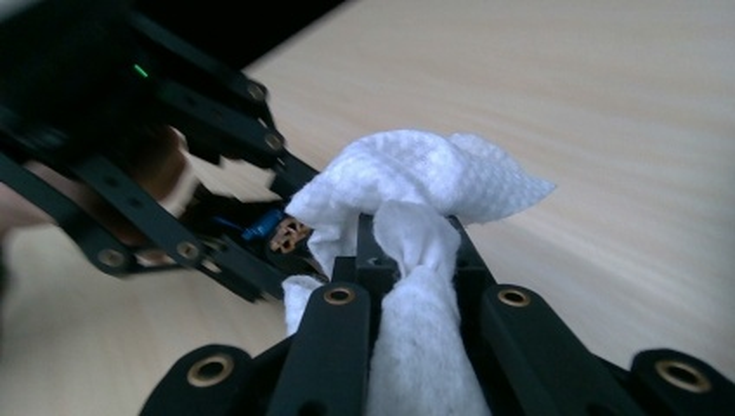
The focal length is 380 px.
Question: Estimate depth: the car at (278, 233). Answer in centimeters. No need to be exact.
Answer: That's 15 cm.

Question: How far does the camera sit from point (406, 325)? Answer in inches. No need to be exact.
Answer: Roughly 3 in.

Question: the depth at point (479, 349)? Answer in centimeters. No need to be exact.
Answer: 7 cm.

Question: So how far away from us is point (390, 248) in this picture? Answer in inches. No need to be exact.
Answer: Estimated at 3 in.

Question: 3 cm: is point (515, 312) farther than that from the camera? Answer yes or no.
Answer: yes

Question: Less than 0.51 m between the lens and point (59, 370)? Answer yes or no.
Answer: yes

